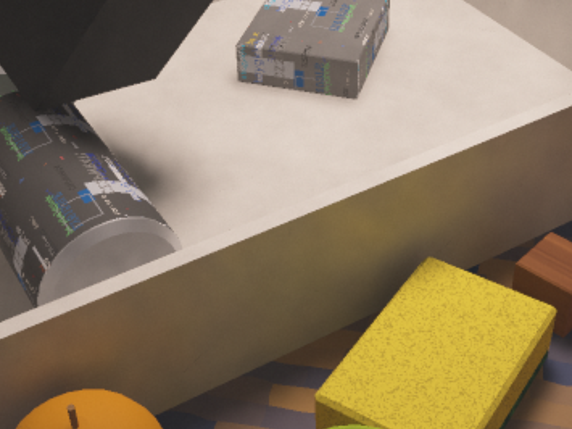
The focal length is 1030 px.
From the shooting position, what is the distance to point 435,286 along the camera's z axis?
44.1cm

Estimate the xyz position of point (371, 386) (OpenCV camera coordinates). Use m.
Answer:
(0.033, 0.066, 0.401)

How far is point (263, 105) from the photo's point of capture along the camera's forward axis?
596 mm

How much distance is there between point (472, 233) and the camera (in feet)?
1.569

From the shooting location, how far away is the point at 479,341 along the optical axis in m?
0.417

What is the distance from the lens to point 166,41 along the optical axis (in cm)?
50.9

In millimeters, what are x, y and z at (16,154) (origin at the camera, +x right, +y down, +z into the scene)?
(-119, -27, 460)

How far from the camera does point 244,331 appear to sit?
0.431 meters

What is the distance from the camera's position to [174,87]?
61.3 cm

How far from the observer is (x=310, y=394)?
0.437 meters

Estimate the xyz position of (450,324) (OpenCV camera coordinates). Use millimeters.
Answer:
(67, 45, 424)

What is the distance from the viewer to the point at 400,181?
430 mm
